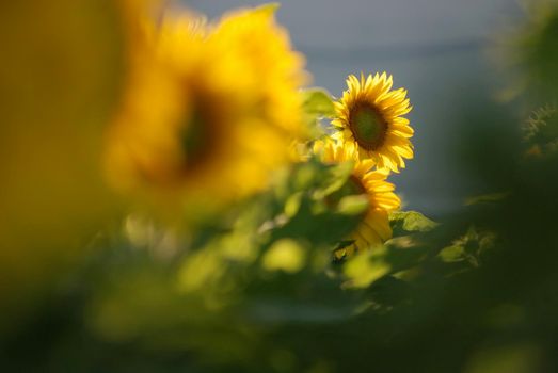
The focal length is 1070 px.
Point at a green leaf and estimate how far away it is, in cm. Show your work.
Pixel: (410, 223)
Opposite edges: (389, 222), (436, 224)
Size in the image = √((436 - 389)² + (224 - 222)²) = 47 px
Physical size ≈ 9.5 cm
Distance = focal length × physical size / size in the image = 1070 × 9.5 / 47 = 216.3 cm
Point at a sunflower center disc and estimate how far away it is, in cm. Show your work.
Pixel: (195, 138)
Opposite edges: (192, 166), (197, 108)
Size in the image = √((197 - 192)² + (166 - 108)²) = 58 px
Physical size ≈ 5.5 cm
Distance = focal length × physical size / size in the image = 1070 × 5.5 / 58 = 101.5 cm
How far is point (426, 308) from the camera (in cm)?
96.5
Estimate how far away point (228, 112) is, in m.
0.990
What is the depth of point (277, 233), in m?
1.153
